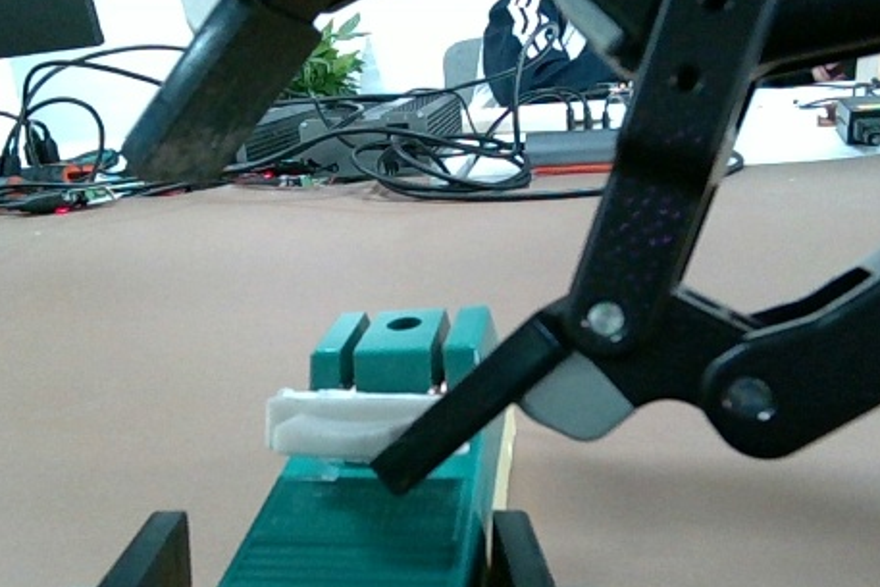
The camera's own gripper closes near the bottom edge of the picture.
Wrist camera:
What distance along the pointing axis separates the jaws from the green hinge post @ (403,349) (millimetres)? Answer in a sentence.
In the gripper's forward direction, the gap from the tips to the green hinge post @ (403,349) measures 11 mm.
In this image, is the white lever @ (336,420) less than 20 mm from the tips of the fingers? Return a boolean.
False
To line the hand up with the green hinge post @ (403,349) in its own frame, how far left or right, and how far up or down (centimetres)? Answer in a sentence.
The in-plane displacement from the gripper axis to the green hinge post @ (403,349) amounts to 1.1 cm right and 4.8 cm up.
